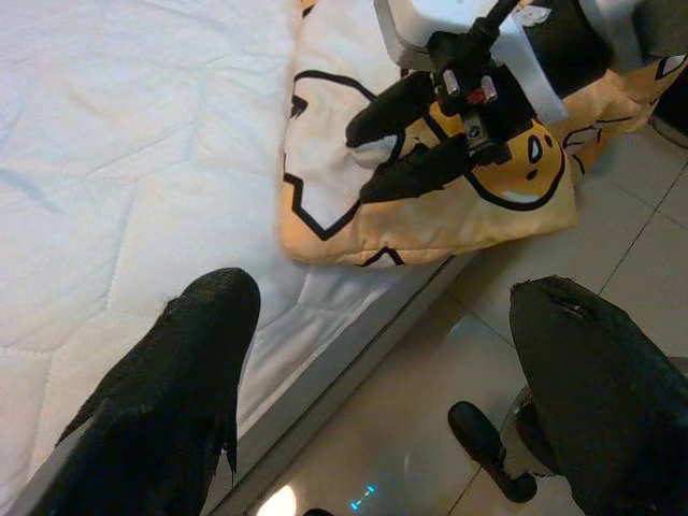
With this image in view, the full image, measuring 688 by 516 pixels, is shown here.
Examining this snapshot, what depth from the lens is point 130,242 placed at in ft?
0.852

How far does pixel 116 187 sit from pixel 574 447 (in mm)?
281

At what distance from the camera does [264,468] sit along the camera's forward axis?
516mm

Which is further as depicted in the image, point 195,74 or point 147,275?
point 195,74

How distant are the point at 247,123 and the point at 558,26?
20.2 centimetres

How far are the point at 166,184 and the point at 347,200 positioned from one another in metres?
0.116

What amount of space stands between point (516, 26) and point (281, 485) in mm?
745

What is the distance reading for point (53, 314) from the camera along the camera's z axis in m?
0.239

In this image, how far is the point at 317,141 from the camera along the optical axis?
28.1 centimetres

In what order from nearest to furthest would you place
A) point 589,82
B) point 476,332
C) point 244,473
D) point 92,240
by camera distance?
point 589,82 < point 92,240 < point 244,473 < point 476,332

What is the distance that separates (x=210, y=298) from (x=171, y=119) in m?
0.260

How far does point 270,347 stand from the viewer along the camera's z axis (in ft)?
0.964

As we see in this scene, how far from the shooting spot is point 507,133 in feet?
0.667

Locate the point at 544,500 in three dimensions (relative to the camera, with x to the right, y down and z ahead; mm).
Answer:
(336, 405, 746)

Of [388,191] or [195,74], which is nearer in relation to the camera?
[388,191]

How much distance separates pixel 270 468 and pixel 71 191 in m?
0.413

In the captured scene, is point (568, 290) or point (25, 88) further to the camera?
point (25, 88)

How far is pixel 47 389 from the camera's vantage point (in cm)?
22.8

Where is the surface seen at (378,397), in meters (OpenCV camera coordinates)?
(0.058, 0.249, 0.810)

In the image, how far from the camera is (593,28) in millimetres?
170

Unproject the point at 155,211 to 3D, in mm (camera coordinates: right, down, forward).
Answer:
(-119, -32, 269)

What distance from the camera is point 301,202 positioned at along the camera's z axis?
274 millimetres

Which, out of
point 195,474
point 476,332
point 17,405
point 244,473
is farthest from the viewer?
point 476,332
